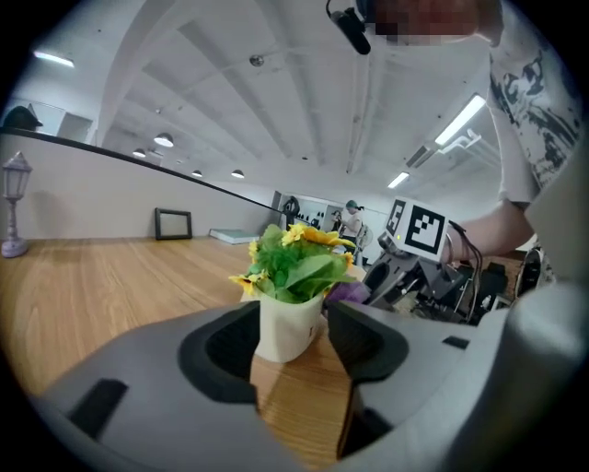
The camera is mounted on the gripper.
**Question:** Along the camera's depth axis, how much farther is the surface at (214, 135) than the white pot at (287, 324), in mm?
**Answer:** Approximately 3820 mm.

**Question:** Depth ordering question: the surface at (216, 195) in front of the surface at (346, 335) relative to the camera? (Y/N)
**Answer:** N.

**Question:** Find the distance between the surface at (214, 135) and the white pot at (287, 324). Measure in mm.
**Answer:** Approximately 5990 mm.

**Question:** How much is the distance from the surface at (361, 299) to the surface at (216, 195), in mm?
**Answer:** Approximately 725 mm.

